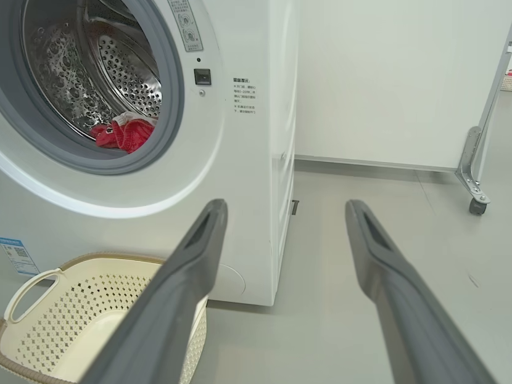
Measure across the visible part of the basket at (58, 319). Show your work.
Real size ≈ 23.4 cm
Opposite edges: (19, 376), (106, 252)
Apparent size = √((106 − 19)² + (376 − 252)²) = 151 px
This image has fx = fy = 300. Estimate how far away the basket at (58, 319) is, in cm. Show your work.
Depth = focal length × real size ÷ apparent size = 300 × 23.4 ÷ 151 = 46.5 cm
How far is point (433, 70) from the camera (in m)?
0.888
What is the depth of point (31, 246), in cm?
60.4
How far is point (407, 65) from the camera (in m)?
0.894
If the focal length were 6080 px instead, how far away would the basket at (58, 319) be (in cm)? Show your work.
Depth = focal length × real size ÷ apparent size = 6080 × 23.4 ÷ 151 = 942.2 cm
